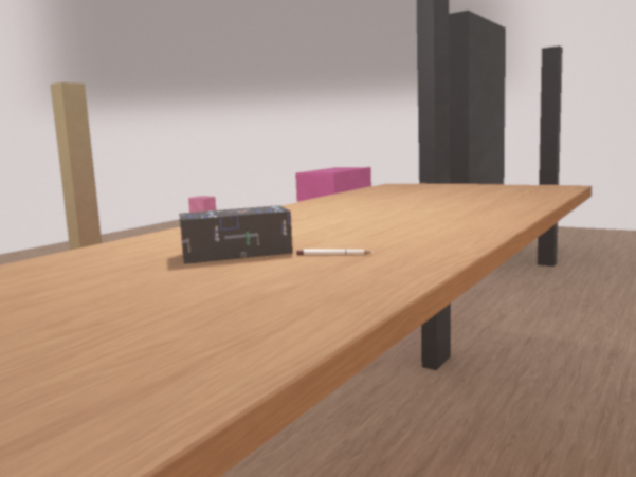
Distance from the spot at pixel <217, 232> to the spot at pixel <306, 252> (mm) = 121 millimeters
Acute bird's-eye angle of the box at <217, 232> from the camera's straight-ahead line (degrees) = 75°
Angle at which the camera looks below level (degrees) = 11°
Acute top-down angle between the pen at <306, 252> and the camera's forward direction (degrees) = 80°
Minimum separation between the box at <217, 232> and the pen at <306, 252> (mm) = 11 millimeters
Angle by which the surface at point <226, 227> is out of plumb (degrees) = 0°
